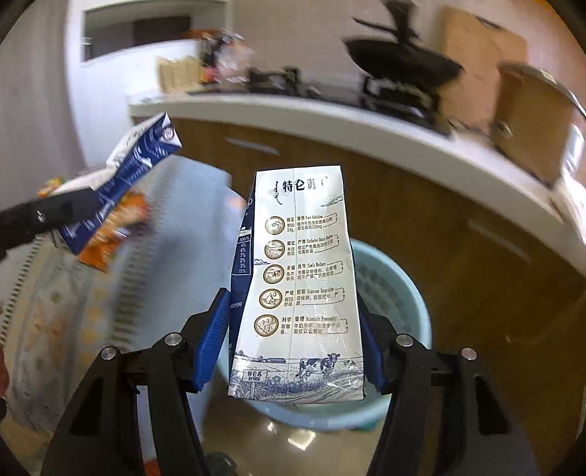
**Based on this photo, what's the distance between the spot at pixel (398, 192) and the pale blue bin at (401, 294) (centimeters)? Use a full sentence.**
The direct distance between the spot at pixel (398, 192) and the pale blue bin at (401, 294) works out to 16.2 cm.

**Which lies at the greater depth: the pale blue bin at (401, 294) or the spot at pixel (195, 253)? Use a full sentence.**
As for the pale blue bin at (401, 294) and the spot at pixel (195, 253), the farther away is the pale blue bin at (401, 294).

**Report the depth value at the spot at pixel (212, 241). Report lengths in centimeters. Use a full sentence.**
Looking through the camera, the spot at pixel (212, 241) is about 27.0 cm away.

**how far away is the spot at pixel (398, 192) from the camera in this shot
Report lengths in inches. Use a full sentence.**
The spot at pixel (398, 192) is at a depth of 13.7 in.

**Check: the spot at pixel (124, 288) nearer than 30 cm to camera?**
yes

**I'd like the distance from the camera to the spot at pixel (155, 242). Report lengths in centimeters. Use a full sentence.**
The depth of the spot at pixel (155, 242) is 26.4 cm.

